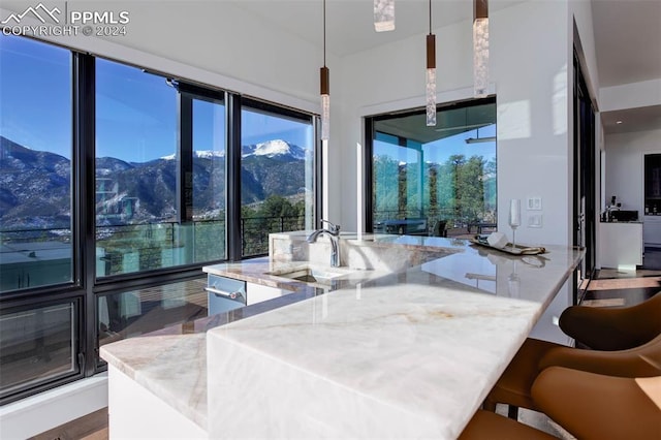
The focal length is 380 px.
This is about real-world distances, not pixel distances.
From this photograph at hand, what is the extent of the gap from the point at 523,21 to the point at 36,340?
14.1 ft

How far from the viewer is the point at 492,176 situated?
11.6 ft

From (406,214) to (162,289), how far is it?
2.58 metres

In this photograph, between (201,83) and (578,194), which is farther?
(578,194)

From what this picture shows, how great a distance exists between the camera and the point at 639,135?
8.85 metres

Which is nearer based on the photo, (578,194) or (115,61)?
(115,61)

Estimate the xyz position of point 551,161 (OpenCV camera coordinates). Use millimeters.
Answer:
(1778, -471, 3068)

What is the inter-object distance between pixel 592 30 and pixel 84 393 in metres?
6.14

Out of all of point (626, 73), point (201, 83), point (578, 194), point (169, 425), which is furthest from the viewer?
point (626, 73)

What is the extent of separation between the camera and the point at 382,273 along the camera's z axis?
2148 millimetres

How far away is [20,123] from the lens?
2.28 m

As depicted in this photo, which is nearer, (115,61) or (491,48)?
(115,61)

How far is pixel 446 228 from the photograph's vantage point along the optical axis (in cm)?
393

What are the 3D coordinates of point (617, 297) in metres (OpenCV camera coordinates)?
(3.35, 0.91, 4.45)

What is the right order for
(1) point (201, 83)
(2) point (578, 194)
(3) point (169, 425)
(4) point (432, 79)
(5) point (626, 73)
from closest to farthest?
1. (3) point (169, 425)
2. (4) point (432, 79)
3. (1) point (201, 83)
4. (2) point (578, 194)
5. (5) point (626, 73)

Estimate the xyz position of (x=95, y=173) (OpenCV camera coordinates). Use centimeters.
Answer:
(-158, -32, 255)

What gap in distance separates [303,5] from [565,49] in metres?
2.19

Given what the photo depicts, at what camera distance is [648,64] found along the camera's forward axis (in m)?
5.51

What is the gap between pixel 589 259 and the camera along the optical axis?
17.7 ft

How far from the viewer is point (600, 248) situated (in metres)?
6.65

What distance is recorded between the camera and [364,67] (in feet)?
14.3

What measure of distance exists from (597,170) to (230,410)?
733 cm

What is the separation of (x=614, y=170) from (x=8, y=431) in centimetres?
1146
